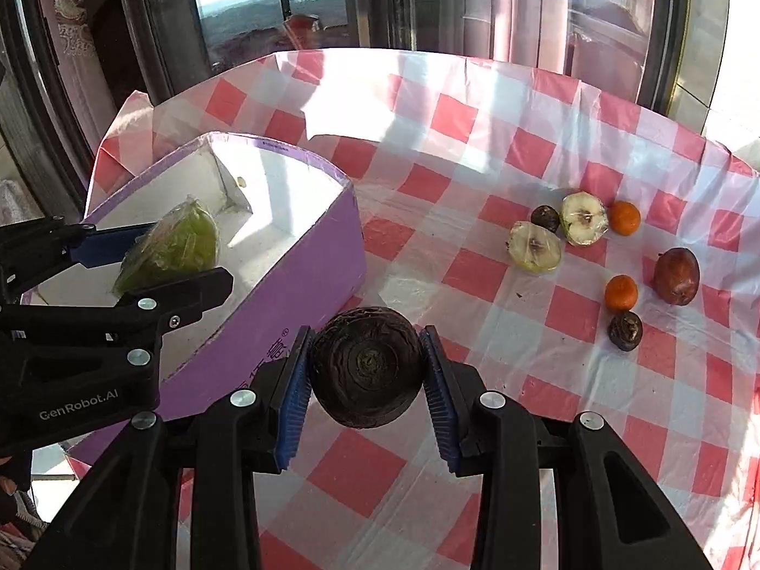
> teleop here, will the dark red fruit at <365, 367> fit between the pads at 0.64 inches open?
no
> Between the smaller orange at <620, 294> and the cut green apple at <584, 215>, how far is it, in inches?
Close to 4.3 inches.
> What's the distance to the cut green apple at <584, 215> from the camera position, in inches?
Its depth is about 13.3 inches.
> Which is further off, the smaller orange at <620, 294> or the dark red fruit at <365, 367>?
That would be the smaller orange.
